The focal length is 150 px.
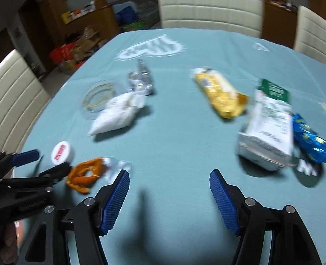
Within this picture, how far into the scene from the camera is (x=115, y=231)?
4.71 inches

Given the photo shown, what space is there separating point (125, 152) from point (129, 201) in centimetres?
5.8

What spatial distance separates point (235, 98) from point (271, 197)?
125mm

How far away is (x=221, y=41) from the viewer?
1.021 feet

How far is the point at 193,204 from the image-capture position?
127 millimetres

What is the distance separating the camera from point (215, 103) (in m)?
0.175

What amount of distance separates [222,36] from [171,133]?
13.81 inches

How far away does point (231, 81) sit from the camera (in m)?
0.215

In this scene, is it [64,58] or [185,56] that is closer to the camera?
[185,56]

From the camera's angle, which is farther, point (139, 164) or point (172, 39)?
point (172, 39)

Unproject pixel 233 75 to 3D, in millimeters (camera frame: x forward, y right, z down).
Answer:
(224, 121, -101)

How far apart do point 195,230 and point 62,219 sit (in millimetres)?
110

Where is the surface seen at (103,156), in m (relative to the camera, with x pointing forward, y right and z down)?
(0.172, -0.074, 0.029)

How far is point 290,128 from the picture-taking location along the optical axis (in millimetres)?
113

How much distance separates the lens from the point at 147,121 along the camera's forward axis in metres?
0.191

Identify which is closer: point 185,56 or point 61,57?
point 185,56

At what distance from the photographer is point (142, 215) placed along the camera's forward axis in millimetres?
127
